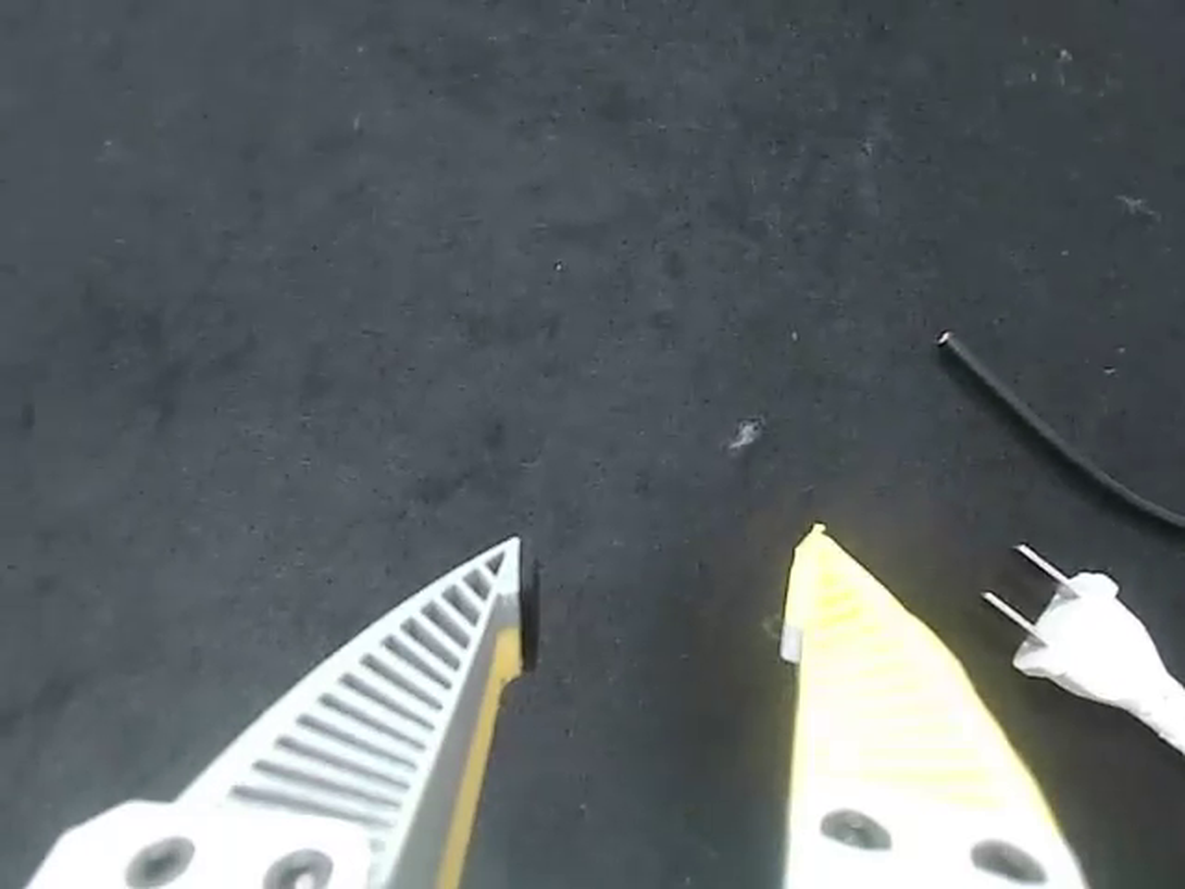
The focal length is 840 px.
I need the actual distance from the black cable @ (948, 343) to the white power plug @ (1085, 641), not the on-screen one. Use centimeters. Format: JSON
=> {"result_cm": 6.8}
